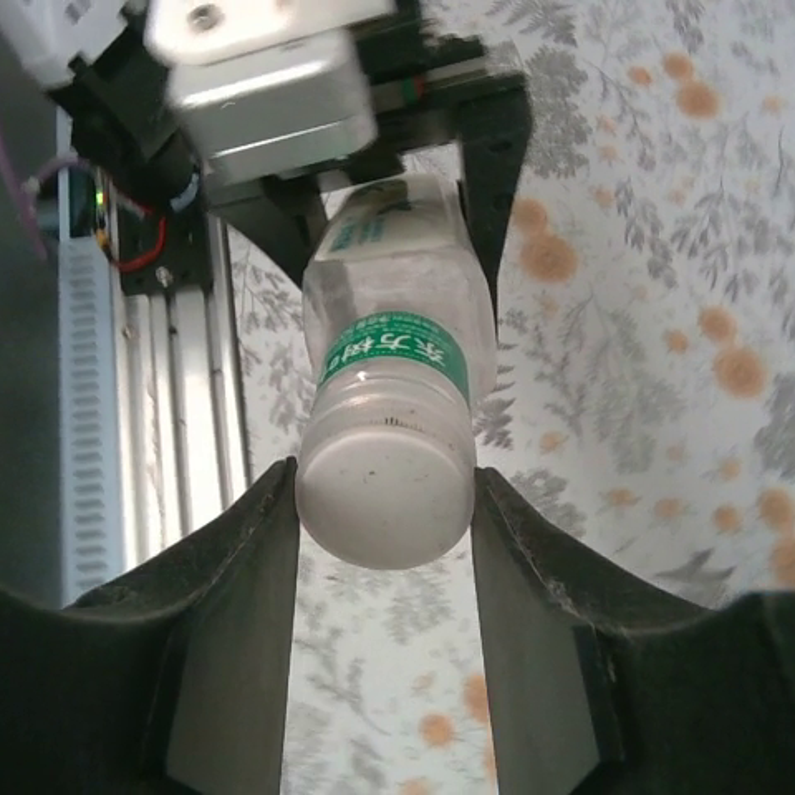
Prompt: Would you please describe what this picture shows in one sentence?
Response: A plastic bottle with a white cap and a green label band is held between dark gripper jaws, with another robotic gripper at its far end, above a surface patterned with grey leaves and orange flowers.

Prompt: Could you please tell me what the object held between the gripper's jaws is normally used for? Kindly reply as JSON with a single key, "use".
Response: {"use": "holding a drink"}

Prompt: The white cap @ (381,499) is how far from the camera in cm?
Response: 14.2cm

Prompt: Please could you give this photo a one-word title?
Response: Handover

